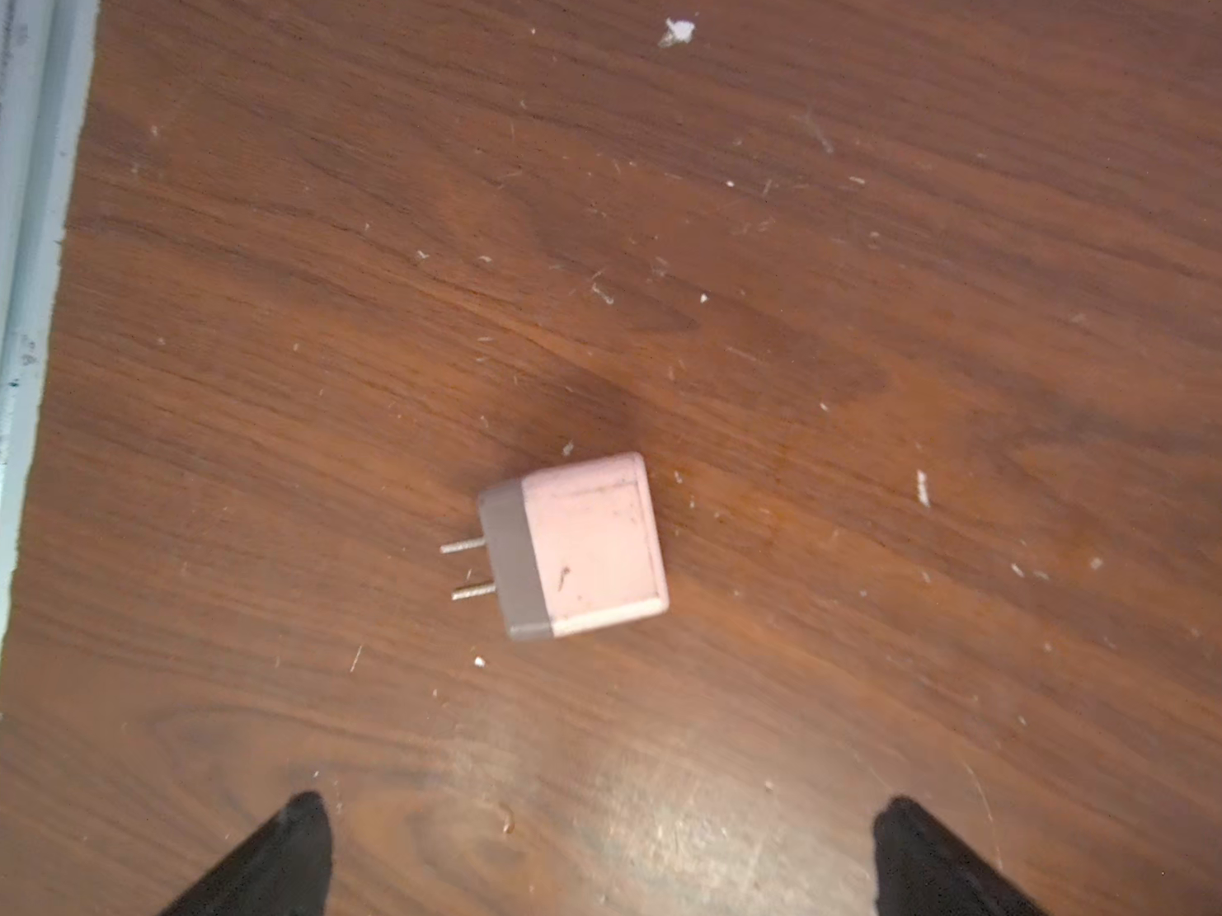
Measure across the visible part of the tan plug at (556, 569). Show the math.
Physical span ≈ 4.2 cm
Endpoints: (535, 471), (571, 635)
Span in the image = sqrt((571 - 535)^2 + (635 - 471)^2) = 168 px
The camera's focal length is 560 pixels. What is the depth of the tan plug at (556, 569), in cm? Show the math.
Distance = focal length * physical span / span in the image = 560 * 4.2 / 168 = 14.0 cm
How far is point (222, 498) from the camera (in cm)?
18.6
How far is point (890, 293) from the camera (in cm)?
15.8
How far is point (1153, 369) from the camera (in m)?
0.155
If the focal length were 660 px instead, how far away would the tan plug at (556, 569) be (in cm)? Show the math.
Distance = focal length * physical span / span in the image = 660 * 4.2 / 168 = 16.5 cm
